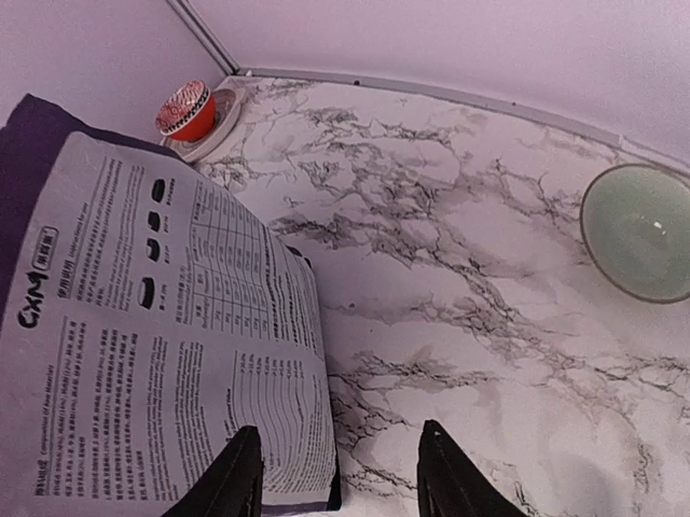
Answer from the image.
The distance between the camera and the pale-green bowl at pixel 639,233 comes out to 24.0 centimeters.
A string stretched from the pink pet bowl at pixel 194,116 to the pale-green bowl at pixel 639,233 would measure 62.9 centimeters.
The 3D distance between pixel 41,250 and pixel 240,372 comes to 13.7 centimeters.
Pixel 475,99 lies at a distance from pixel 563,465 of about 41.2 centimeters.
From where the picture was taken, the pink pet bowl at pixel 194,116 is about 56.6 centimeters away.
The distance of pixel 90,395 from pixel 341,458 is about 22.0 centimeters.
